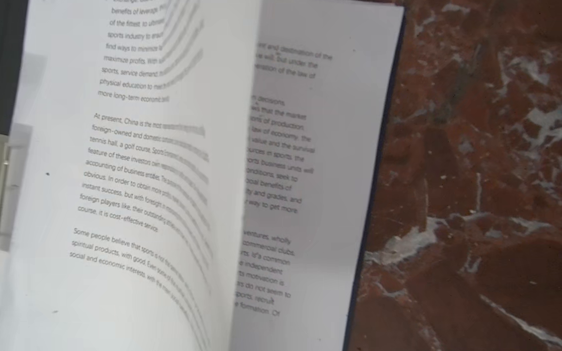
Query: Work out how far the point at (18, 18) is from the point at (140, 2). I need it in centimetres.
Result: roughly 7.9cm
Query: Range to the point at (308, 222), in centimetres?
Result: roughly 19.4cm
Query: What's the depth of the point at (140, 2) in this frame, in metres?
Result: roughly 0.191m
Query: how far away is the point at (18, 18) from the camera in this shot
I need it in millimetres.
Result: roughly 187mm
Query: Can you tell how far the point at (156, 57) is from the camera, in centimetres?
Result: roughly 19.0cm
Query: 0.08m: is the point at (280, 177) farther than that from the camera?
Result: yes
